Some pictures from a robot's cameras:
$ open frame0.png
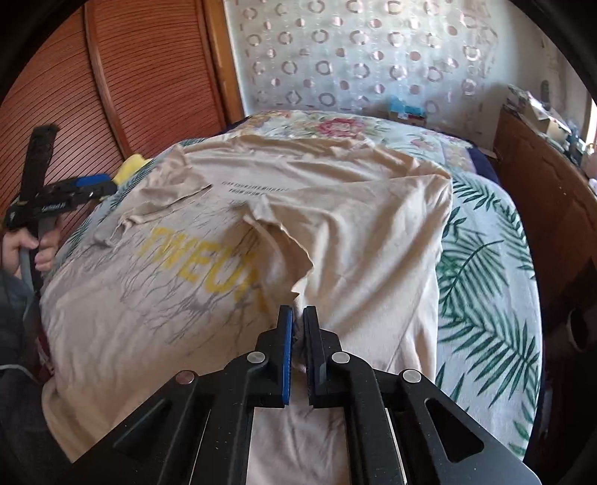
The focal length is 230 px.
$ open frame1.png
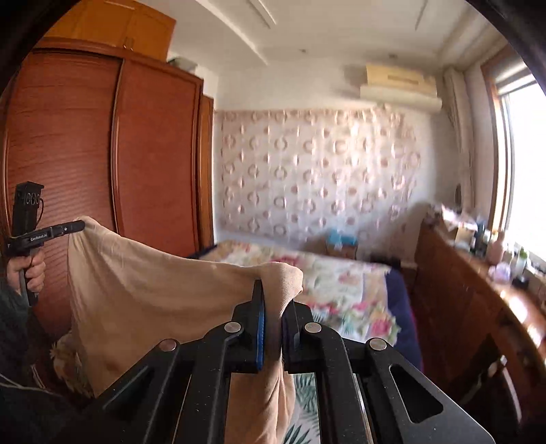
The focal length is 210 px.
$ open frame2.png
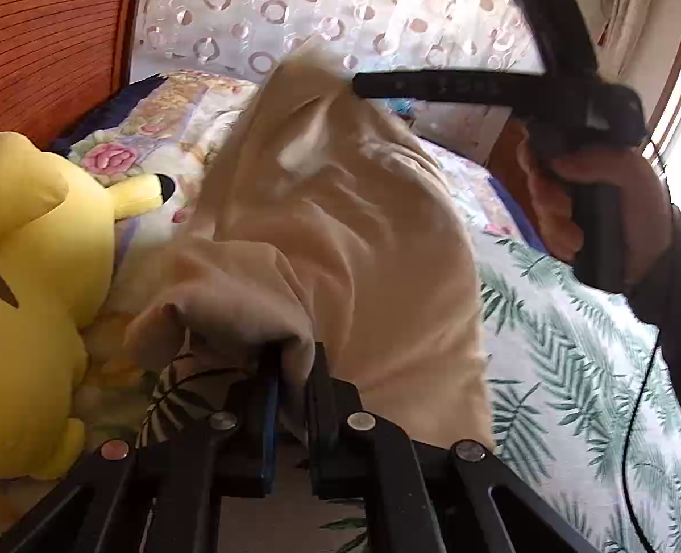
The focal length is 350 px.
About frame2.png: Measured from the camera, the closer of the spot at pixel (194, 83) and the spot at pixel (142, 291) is the spot at pixel (142, 291).
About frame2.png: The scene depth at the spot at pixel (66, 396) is 24.5 cm.
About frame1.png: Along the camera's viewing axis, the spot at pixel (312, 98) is 186.3 cm out.
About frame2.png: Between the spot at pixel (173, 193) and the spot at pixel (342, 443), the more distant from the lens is the spot at pixel (173, 193).
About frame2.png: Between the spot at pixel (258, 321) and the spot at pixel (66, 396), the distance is 28.7 cm.
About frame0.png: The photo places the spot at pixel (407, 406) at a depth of 5.5 cm.
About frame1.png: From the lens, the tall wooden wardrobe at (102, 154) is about 83.9 cm away.
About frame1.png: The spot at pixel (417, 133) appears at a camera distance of 163.6 cm.
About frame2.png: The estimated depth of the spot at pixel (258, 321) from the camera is 10.8 cm.
